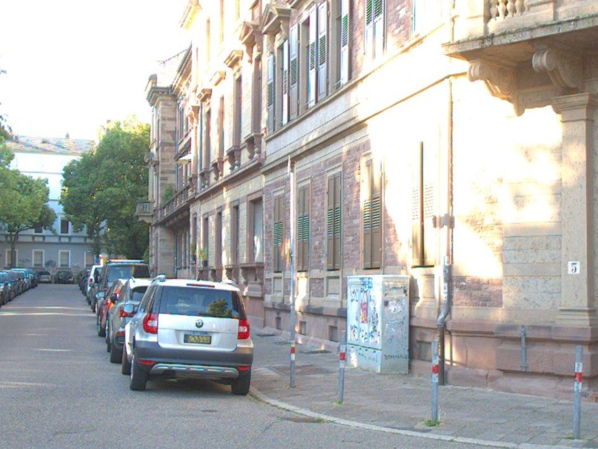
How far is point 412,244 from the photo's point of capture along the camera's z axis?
57.1 feet

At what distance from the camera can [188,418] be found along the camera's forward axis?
1173cm

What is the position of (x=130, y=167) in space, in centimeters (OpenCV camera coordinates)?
(-1278, -405, 7621)

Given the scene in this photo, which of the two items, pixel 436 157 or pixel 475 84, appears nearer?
pixel 475 84

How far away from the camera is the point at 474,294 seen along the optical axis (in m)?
15.2

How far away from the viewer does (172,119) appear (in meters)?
63.0

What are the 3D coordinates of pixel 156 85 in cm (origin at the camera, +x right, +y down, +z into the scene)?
(-939, -874, 6660)

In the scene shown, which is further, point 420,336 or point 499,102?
point 420,336

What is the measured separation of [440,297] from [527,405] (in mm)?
3268

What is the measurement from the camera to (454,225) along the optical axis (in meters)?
15.6

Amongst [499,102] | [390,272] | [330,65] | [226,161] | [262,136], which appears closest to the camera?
[499,102]

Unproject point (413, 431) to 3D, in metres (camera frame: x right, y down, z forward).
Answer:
(1.31, 2.26, 11.44)

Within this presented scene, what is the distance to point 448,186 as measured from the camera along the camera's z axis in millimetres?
15557

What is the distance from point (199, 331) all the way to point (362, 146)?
707cm

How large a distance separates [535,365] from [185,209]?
37.0 meters

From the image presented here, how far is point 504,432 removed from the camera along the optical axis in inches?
437

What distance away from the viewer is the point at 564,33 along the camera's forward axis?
12872mm

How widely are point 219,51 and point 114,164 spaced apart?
131ft

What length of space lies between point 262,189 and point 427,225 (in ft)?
44.3

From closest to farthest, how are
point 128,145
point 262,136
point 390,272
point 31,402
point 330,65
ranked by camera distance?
point 31,402 < point 390,272 < point 330,65 < point 262,136 < point 128,145

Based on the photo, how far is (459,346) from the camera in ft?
50.3

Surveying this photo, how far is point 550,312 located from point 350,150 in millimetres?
7925

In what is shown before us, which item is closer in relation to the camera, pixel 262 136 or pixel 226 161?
pixel 262 136
